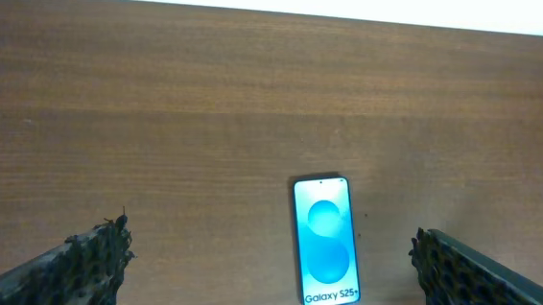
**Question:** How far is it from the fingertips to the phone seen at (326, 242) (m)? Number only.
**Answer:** 0.325

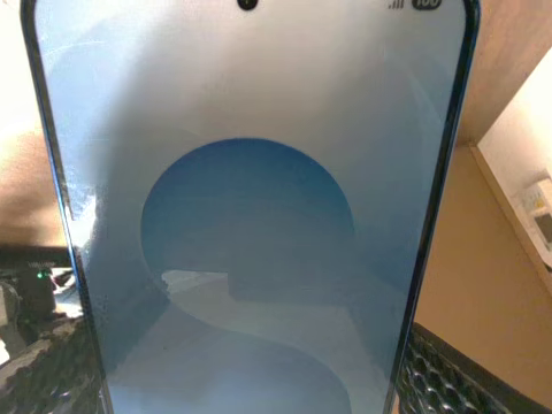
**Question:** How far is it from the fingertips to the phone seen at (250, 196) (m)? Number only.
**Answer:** 0.042

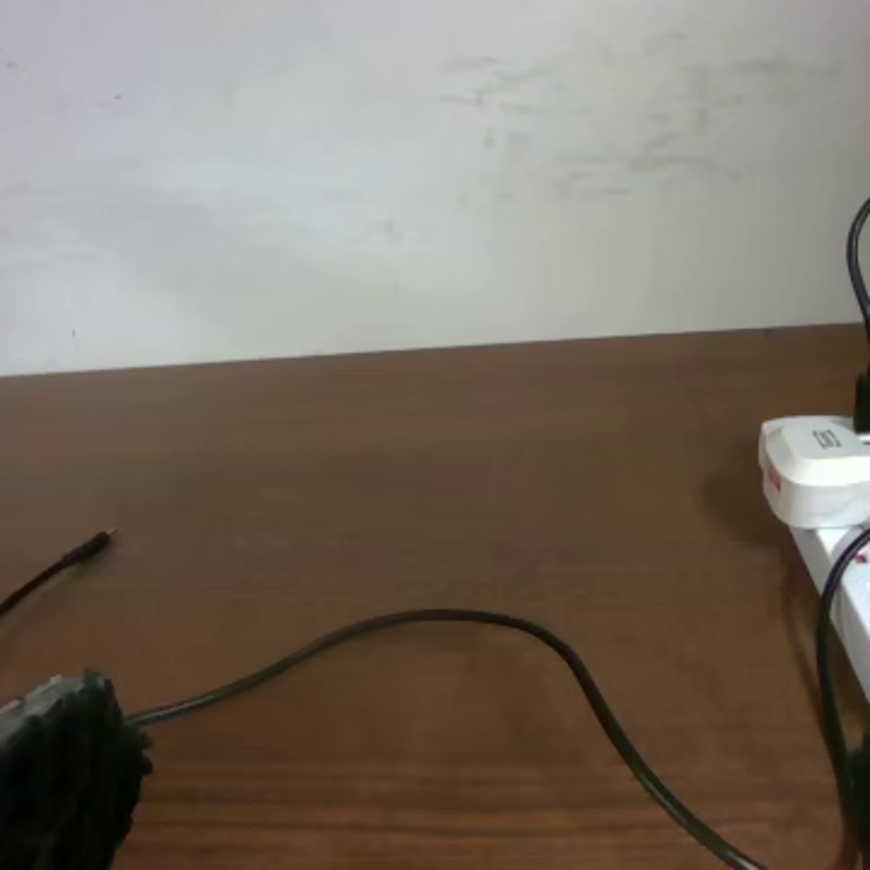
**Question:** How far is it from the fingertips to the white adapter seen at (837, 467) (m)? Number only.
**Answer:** 0.291

